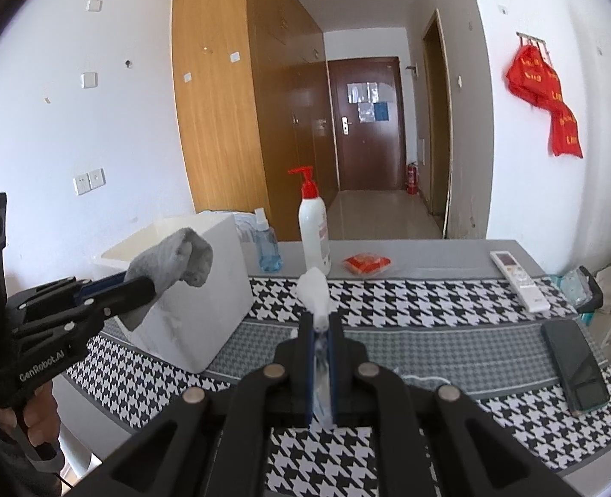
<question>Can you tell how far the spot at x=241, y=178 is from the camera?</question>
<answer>155 cm</answer>
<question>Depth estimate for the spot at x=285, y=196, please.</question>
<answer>184 cm</answer>
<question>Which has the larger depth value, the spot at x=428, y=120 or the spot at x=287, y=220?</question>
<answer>the spot at x=428, y=120</answer>
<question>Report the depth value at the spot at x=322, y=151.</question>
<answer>297 cm</answer>
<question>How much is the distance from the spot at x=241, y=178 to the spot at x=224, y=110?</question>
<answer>45 cm</answer>
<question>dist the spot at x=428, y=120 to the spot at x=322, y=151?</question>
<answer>129 cm</answer>
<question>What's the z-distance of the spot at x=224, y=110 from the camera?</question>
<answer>137 cm</answer>
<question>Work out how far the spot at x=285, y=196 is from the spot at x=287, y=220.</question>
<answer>18 cm</answer>
